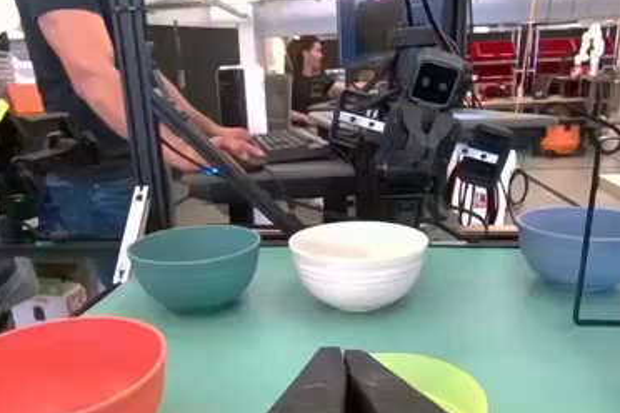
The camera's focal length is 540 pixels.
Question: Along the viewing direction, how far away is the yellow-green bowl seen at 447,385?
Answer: 37.6 centimeters

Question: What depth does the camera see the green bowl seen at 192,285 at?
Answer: 58.5 centimeters

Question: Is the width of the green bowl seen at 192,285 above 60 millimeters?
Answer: yep

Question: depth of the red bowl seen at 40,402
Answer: 41.4 centimeters

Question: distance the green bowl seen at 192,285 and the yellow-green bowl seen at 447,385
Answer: 30.9 centimeters

